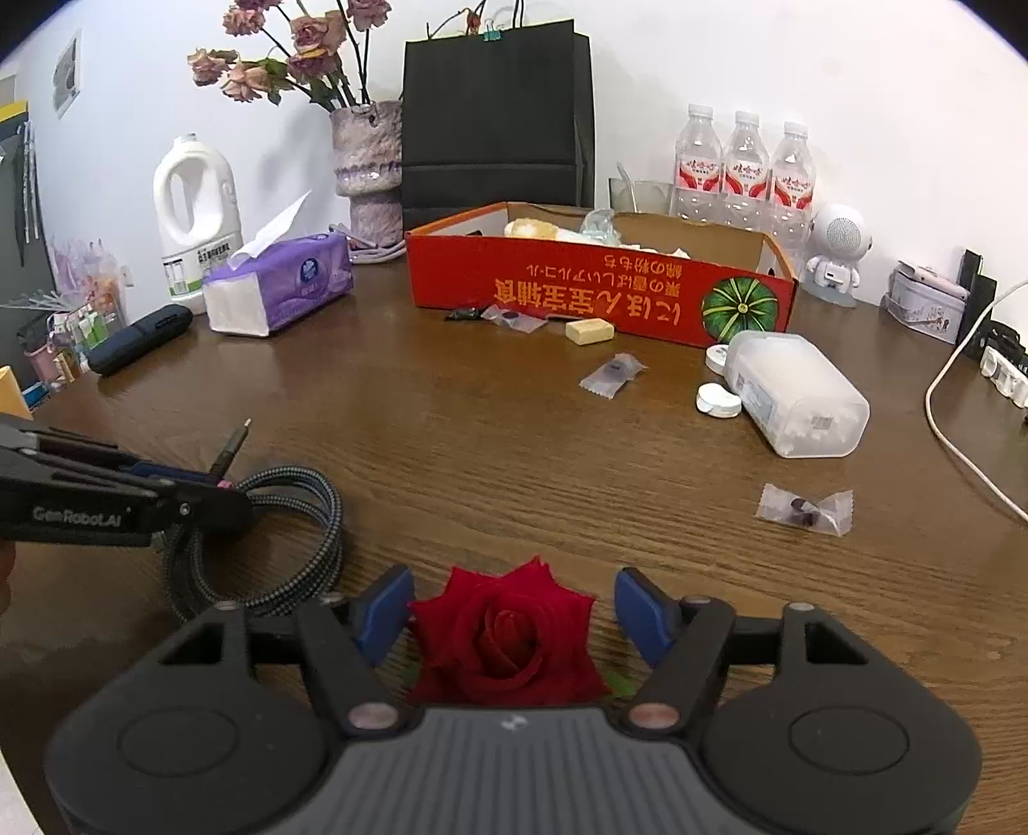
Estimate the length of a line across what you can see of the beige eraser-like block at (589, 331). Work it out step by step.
True span: about 3.8 cm
Endpoints: (565, 334), (614, 328)
Apparent span = sqrt((614 - 565)^2 + (334 - 328)^2) = 49 px
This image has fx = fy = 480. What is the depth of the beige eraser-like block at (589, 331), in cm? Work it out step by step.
Distance = focal length * true span / apparent span = 480 * 3.8 / 49 = 37.2 cm
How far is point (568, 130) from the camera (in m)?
0.471
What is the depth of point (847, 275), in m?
0.479
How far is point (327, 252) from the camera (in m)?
0.430
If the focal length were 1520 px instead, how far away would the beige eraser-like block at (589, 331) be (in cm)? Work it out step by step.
Distance = focal length * true span / apparent span = 1520 * 3.8 / 49 = 117.9 cm
